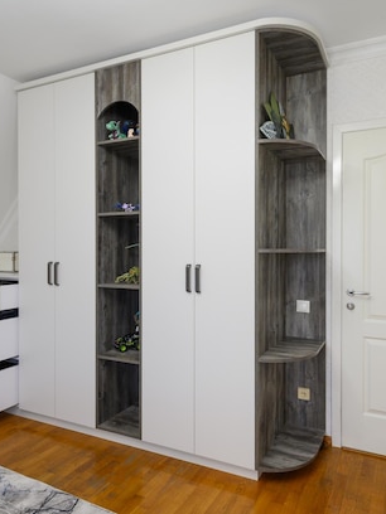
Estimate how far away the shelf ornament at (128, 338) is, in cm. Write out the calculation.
Edges: (137, 311), (136, 350)
Physical span ≈ 27.0 cm
Apparent span = √((137 - 136)² + (350 - 311)²) = 39 px
Focal length ≈ 380 px
Depth = focal length × physical span / apparent span = 380 × 27.0 / 39 = 263.1 cm
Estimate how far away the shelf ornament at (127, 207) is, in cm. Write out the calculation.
Edges: (116, 207), (140, 207)
Physical span ≈ 15.9 cm
Apparent span = 140 - 116 = 24 px
Depth = focal length × physical span / apparent span = 380 × 15.9 / 24 = 251.8 cm
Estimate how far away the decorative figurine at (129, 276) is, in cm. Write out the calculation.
Edges: (115, 279), (140, 279)
Physical span ≈ 16.5 cm
Apparent span = 140 - 115 = 25 px
Depth = focal length × physical span / apparent span = 380 × 16.5 / 25 = 250.8 cm
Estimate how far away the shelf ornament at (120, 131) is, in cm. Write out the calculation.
Edges: (105, 131), (139, 128)
Physical span ≈ 22.3 cm
Apparent span = √((139 - 105)² + (131 - 128)²) = 34 px
Depth = focal length × physical span / apparent span = 380 × 22.3 / 34 = 249.2 cm
